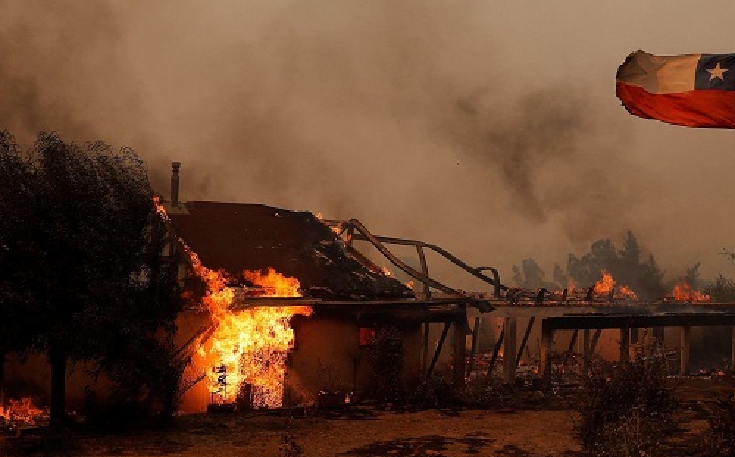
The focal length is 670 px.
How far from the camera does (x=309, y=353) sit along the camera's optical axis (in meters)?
18.9

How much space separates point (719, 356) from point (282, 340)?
25507 mm

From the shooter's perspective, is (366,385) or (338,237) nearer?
(366,385)

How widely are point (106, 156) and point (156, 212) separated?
1.92m

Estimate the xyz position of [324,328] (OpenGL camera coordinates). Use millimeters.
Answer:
(-1240, -2832, -19237)

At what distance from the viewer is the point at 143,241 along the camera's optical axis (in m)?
14.8

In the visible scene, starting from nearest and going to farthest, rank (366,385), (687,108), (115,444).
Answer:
1. (687,108)
2. (115,444)
3. (366,385)

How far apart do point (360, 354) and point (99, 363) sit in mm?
7863

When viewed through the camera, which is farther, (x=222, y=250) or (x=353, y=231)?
(x=353, y=231)

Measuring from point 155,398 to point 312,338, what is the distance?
482 centimetres

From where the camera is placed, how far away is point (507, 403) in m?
20.4

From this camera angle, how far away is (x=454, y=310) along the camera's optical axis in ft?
71.5

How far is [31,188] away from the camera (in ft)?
44.7

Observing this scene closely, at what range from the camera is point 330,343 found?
1937 cm

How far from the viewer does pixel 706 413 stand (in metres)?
17.5

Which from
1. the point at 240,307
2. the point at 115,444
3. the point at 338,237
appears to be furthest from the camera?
the point at 338,237

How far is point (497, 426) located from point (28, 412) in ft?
37.1

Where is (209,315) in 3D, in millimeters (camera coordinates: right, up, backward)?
(-4143, -2264, -17679)

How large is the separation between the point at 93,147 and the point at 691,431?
14.8 metres

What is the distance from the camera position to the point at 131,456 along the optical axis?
1265 centimetres

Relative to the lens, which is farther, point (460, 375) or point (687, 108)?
point (460, 375)

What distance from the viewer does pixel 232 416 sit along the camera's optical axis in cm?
1694

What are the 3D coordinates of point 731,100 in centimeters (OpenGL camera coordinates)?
(611, 215, -1127)
